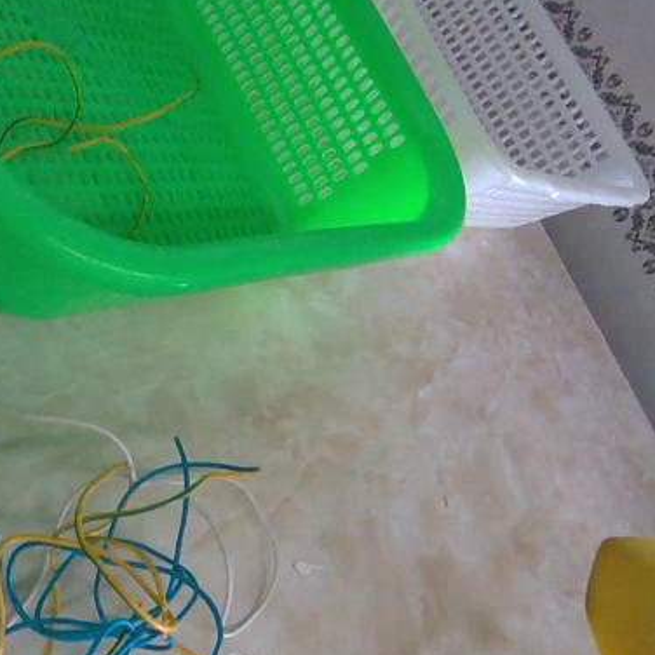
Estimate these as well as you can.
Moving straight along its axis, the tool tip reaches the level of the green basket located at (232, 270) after 12.6 centimetres.
